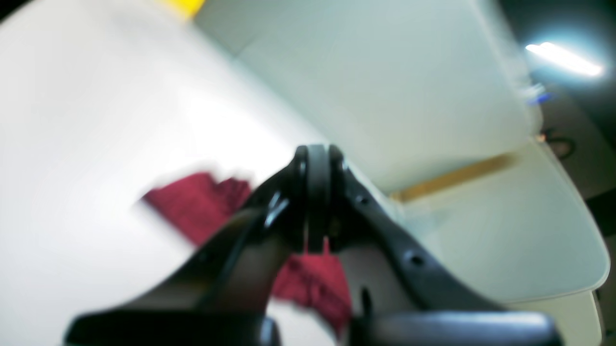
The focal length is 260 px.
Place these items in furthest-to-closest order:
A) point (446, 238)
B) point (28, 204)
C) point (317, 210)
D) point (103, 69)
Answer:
point (446, 238) > point (103, 69) > point (28, 204) > point (317, 210)

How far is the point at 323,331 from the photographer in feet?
1.38

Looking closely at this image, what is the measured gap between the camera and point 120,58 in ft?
1.26

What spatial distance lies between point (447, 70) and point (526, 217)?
486 mm

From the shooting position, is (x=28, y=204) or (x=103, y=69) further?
(x=103, y=69)

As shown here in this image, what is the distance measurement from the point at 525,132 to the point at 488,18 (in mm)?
355

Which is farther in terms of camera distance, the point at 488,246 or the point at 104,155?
the point at 488,246

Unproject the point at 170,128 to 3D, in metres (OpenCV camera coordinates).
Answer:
(-0.215, -0.072, 0.392)

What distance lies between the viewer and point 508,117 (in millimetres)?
645

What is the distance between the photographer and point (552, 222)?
68.2cm

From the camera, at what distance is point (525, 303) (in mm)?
645

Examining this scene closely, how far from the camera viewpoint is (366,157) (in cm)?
77.8

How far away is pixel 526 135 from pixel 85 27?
0.96 metres

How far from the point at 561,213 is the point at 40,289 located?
3.281 feet

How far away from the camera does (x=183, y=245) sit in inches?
12.96

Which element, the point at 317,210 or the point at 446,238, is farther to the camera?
the point at 446,238

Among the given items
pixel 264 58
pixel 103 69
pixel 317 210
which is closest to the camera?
pixel 317 210

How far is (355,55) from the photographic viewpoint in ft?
1.83

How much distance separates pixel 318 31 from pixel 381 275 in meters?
0.57

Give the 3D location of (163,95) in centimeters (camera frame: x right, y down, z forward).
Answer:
(-23.4, -12.5, 40.7)

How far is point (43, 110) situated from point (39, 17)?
148 mm

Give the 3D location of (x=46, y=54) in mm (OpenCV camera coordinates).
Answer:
(-329, -150, 316)

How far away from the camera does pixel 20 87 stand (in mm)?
281
